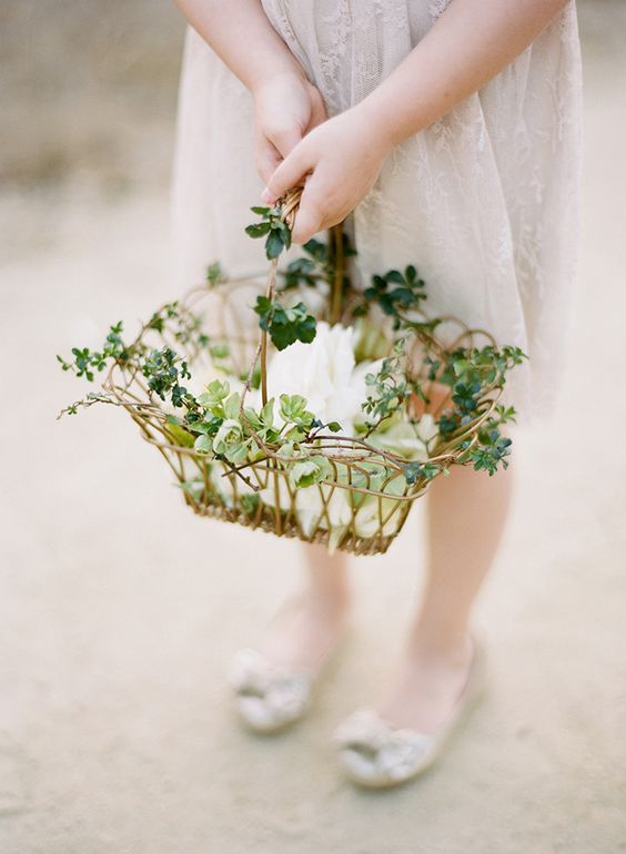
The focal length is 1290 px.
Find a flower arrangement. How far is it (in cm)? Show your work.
Location: (308, 393)
Edge pixels: (61, 366), (514, 416)
Size in the image = √((514 - 61)² + (416 - 366)²) = 456 px
Real size ≈ 34.9 cm
Depth = focal length · real size / size in the image = 1290 · 34.9 / 456 = 98.7 cm
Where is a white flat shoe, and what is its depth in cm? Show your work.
Location: (400, 744)
Edge pixels: (345, 772), (484, 685)
Size in the image = √((484 - 345)² + (772 - 685)²) = 164 px
Real size ≈ 14.6 cm
Depth = focal length · real size / size in the image = 1290 · 14.6 / 164 = 114.8 cm
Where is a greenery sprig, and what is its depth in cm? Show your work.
Location: (285, 322)
Edge pixels: (254, 307), (314, 336)
Size in the image = √((314 - 254)² + (336 - 307)²) = 67 px
Real size ≈ 4.6 cm
Depth = focal length · real size / size in the image = 1290 · 4.6 / 67 = 88.6 cm
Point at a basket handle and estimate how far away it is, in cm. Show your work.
Location: (335, 284)
Edge pixels: (264, 404), (302, 189)
Size in the image = √((302 - 264)² + (404 - 189)²) = 218 px
Real size ≈ 18.1 cm
Depth = focal length · real size / size in the image = 1290 · 18.1 / 218 = 107.1 cm
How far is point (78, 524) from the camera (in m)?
1.433
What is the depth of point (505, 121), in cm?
98.5
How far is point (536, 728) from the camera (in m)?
1.202
